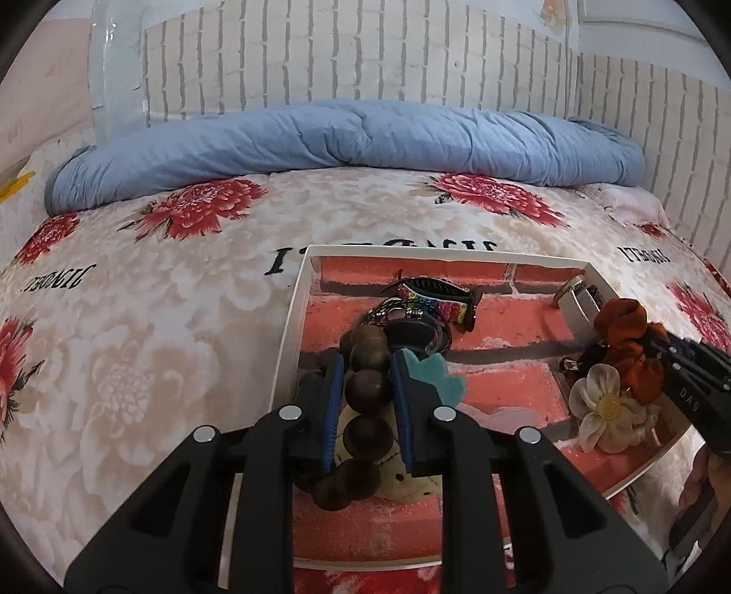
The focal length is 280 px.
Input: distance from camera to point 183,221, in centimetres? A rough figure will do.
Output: 37
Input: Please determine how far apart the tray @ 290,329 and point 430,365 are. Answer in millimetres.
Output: 96
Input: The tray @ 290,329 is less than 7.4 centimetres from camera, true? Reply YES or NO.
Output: NO.
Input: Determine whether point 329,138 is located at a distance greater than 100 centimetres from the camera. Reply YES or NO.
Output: NO.
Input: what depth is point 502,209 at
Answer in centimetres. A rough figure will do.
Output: 43
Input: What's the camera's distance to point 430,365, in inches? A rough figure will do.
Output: 5
